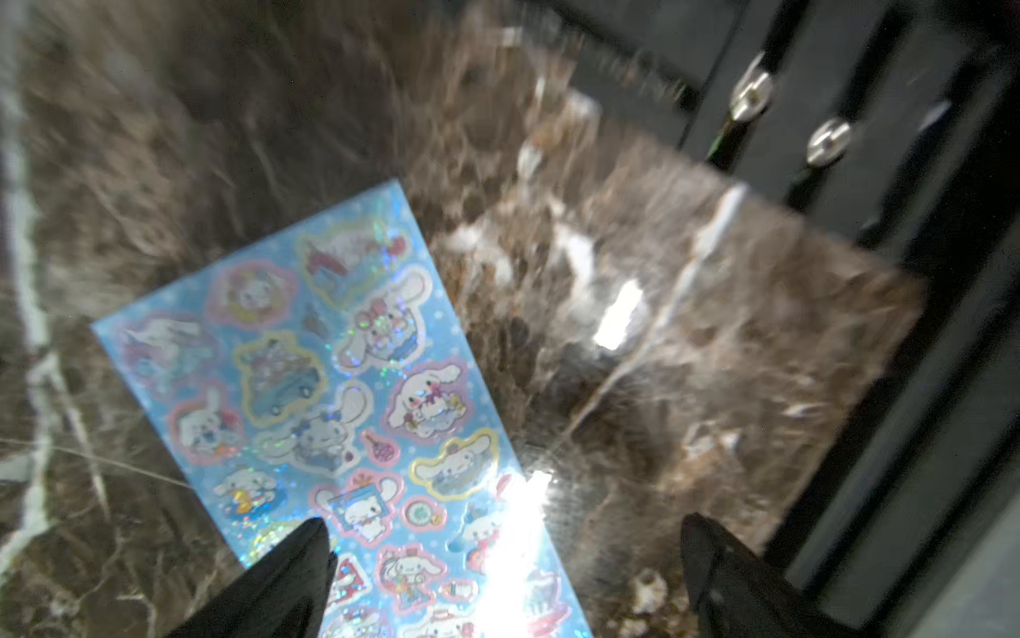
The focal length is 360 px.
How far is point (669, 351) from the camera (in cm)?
10.2
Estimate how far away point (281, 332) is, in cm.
9.4
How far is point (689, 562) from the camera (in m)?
0.091
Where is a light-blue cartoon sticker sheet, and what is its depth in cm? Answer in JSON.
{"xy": [295, 362], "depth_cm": 9.6}
